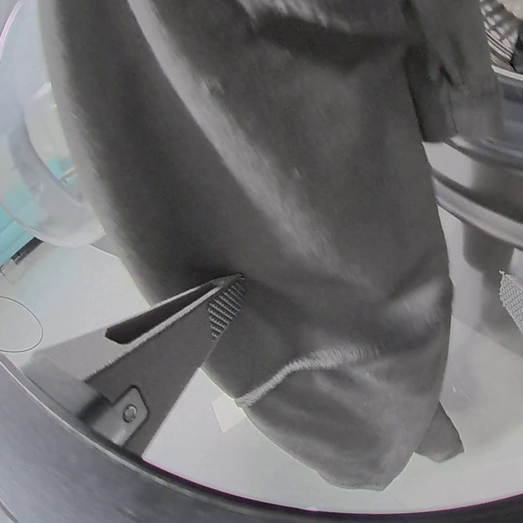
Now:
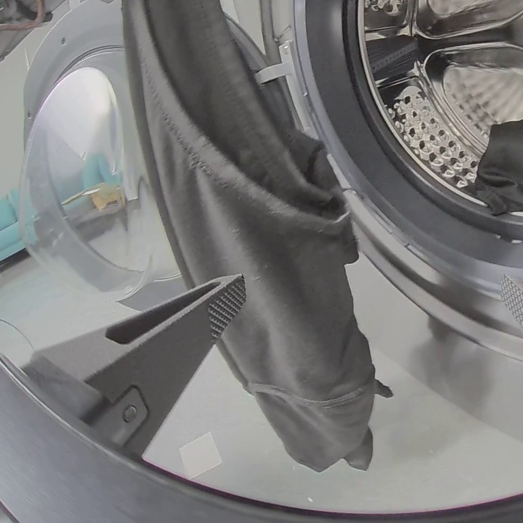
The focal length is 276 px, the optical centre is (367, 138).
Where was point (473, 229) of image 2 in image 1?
[520, 107]
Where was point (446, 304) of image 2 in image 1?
[492, 206]
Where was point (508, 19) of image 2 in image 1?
out of view
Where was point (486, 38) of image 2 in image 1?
out of view
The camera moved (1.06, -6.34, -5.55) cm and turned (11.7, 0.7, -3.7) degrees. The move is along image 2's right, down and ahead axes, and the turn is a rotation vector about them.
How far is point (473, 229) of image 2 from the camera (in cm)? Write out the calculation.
In image 1: (520, 107)
Lens distortion: too large to triangulate
Depth ~ 24.1 cm
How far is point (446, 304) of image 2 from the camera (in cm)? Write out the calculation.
In image 1: (492, 206)
Lens distortion: too large to triangulate
Depth ~ 23.0 cm
